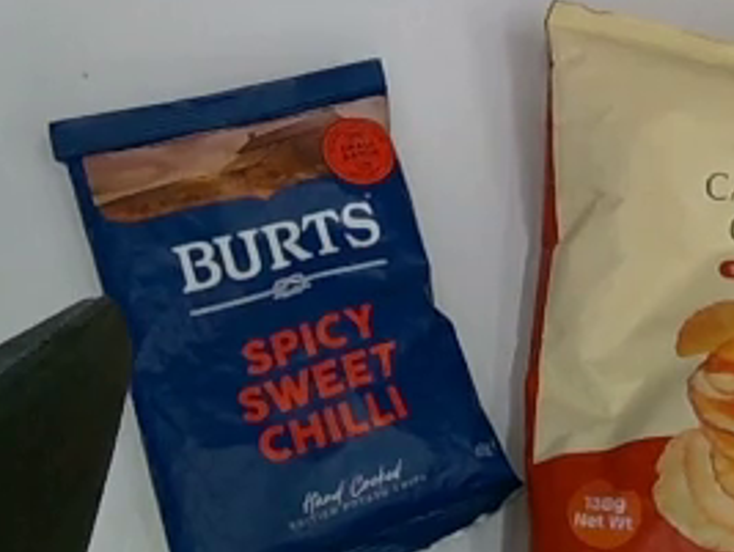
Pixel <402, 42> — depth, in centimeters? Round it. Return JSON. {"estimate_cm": 48}
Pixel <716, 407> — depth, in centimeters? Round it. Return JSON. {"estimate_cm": 40}
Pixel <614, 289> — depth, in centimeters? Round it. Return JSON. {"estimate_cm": 42}
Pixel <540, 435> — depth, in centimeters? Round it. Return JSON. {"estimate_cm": 41}
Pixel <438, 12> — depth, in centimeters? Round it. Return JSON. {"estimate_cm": 49}
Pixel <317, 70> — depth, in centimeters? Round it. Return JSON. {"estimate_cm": 44}
